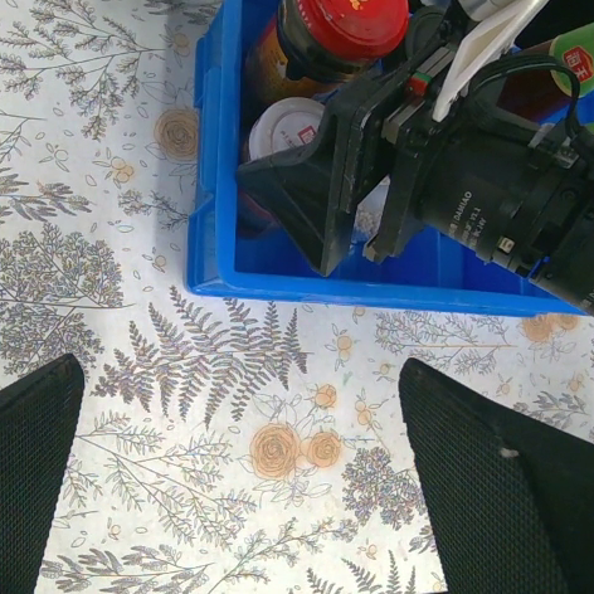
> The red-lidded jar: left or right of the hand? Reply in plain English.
Right, I think.
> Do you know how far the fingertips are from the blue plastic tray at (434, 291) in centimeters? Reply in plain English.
23.7 centimeters from the fingertips.
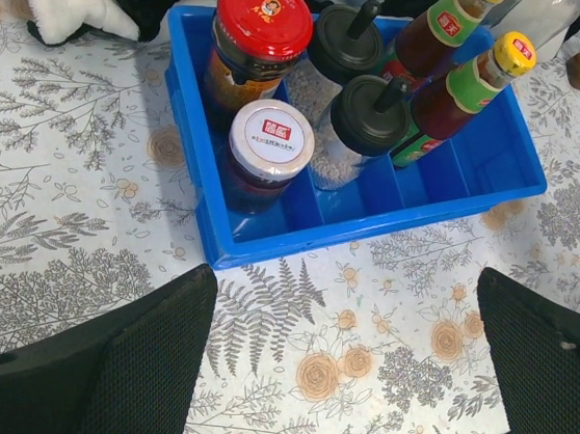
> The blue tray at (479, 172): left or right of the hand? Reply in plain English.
Right, I think.
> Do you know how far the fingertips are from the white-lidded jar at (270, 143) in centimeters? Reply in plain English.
19.4 centimeters from the fingertips.
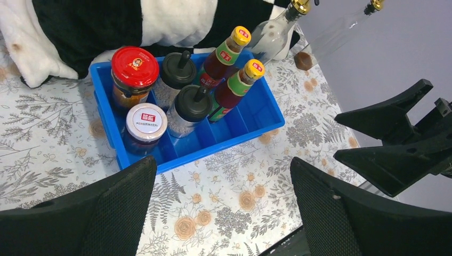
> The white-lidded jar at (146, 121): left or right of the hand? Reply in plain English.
Left, I think.
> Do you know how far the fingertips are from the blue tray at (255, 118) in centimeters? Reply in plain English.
43.9 centimeters from the fingertips.
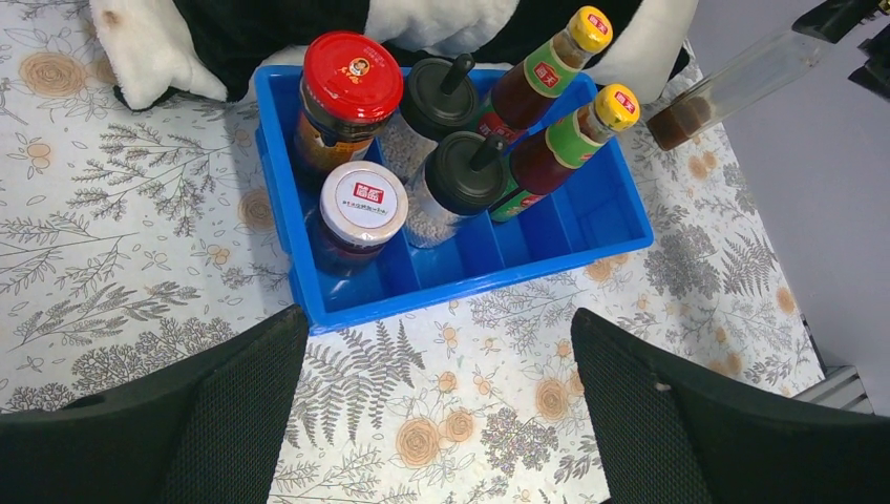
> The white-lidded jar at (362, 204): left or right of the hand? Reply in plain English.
Left, I think.
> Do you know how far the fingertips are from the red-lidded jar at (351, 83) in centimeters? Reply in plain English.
19.8 centimeters from the fingertips.
